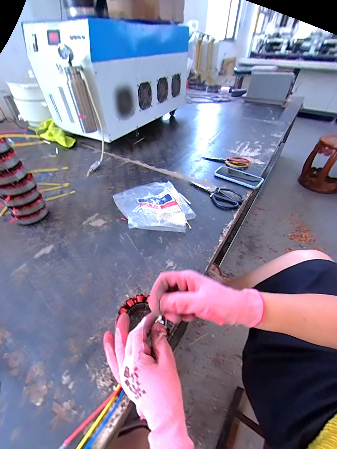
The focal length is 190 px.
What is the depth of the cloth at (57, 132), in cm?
96.0
